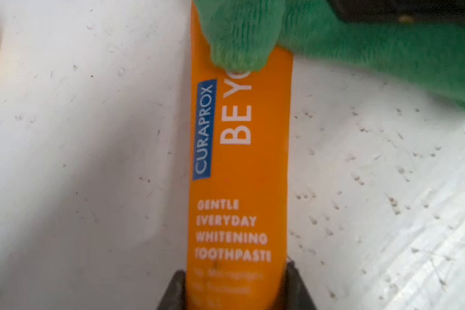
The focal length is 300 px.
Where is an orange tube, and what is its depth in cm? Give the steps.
Location: (239, 163)
Edge pixels: (189, 195), (287, 198)
Apparent size = √((287 - 189)² + (198 - 195)²) = 98 px
Physical size ≈ 3.0 cm
Depth = focal length × physical size / apparent size = 300 × 3.0 / 98 = 9.2 cm
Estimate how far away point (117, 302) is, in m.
0.121
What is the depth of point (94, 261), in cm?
12.5
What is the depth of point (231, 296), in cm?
8.1
